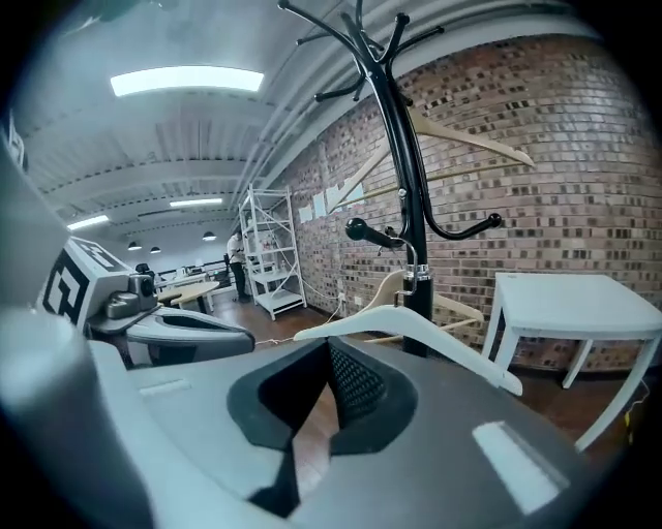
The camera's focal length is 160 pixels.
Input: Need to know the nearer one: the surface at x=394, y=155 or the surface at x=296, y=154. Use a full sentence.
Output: Between the surface at x=394, y=155 and the surface at x=296, y=154, the one more in the foreground is the surface at x=394, y=155.
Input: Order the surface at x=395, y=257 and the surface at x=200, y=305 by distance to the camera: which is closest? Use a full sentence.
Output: Of the surface at x=395, y=257 and the surface at x=200, y=305, the shallower in depth is the surface at x=395, y=257.
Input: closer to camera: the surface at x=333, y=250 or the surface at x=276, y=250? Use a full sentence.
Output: Of the surface at x=333, y=250 and the surface at x=276, y=250, the shallower in depth is the surface at x=333, y=250.
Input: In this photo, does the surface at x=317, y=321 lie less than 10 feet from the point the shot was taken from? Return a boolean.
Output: True
